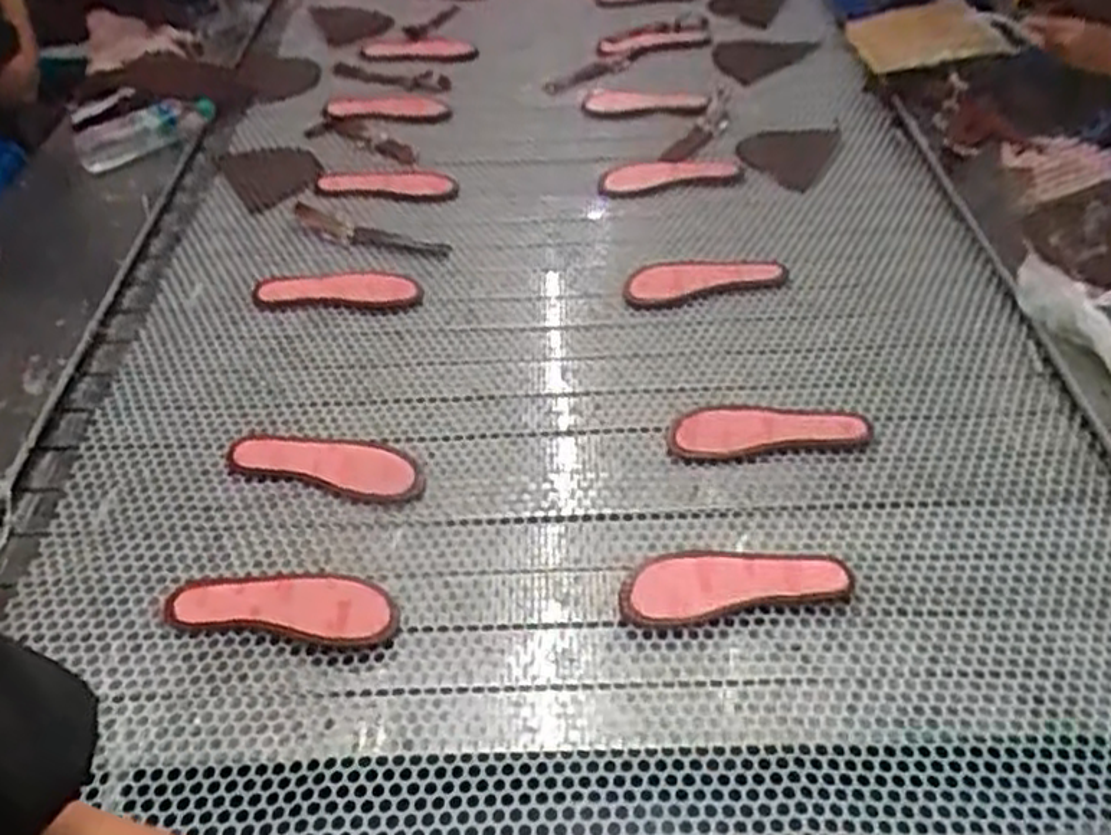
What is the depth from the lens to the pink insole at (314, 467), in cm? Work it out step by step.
Opposite edges: (227, 458), (423, 479)
Actual size parallel to the image plane ≈ 21.9 cm
Size in pixels = √((423 − 227)² + (479 − 458)²) = 197 px
Focal length ≈ 990 px
Depth = focal length × actual size / size in pixels = 990 × 21.9 / 197 = 110.1 cm
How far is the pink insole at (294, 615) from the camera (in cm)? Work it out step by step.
Opposite edges: (166, 598), (398, 624)
Actual size parallel to the image plane ≈ 22.5 cm
Size in pixels = √((398 − 166)² + (624 − 598)²) = 233 px
Depth = focal length × actual size / size in pixels = 990 × 22.5 / 233 = 95.6 cm
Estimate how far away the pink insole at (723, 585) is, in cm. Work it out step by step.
Opposite edges: (619, 601), (845, 564)
Actual size parallel to the image plane ≈ 22.3 cm
Size in pixels = √((845 − 619)² + (601 − 564)²) = 229 px
Depth = focal length × actual size / size in pixels = 990 × 22.3 / 229 = 96.4 cm
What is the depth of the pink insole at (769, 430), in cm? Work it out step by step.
Opposite edges: (668, 433), (872, 433)
Actual size parallel to the image plane ≈ 22.3 cm
Size in pixels = 872 − 668 = 204 px
Depth = focal length × actual size / size in pixels = 990 × 22.3 / 204 = 108.2 cm
